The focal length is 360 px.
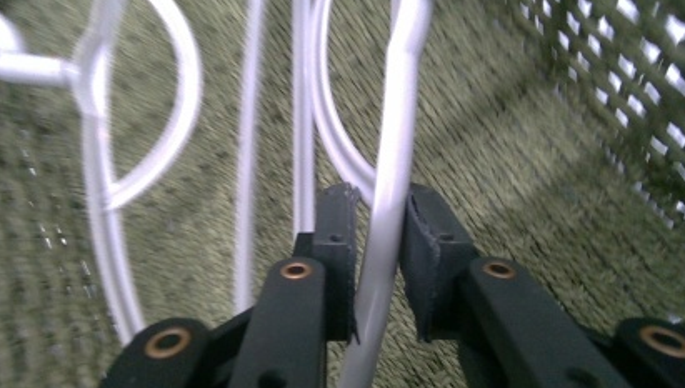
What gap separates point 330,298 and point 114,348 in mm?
152

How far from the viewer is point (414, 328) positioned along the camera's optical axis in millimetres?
170

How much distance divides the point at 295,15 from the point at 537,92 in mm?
135

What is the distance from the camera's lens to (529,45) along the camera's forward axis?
17.9cm

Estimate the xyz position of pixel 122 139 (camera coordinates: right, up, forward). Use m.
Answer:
(-0.130, 0.033, 0.212)

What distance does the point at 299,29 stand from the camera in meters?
0.20

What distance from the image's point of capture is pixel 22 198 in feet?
0.57

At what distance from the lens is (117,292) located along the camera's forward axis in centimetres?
19.0

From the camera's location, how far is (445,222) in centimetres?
8.3

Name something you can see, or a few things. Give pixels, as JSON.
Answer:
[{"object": "hanger bar", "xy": [395, 152]}]

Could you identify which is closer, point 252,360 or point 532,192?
point 252,360

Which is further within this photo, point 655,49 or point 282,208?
point 282,208

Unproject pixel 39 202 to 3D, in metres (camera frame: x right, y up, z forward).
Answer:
(-0.154, -0.004, 0.182)

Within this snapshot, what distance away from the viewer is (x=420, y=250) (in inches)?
3.25

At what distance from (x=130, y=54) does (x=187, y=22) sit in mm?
41

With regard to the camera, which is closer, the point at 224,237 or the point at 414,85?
the point at 414,85

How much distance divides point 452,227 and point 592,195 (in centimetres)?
12.4

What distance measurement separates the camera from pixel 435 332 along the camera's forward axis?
0.260 feet
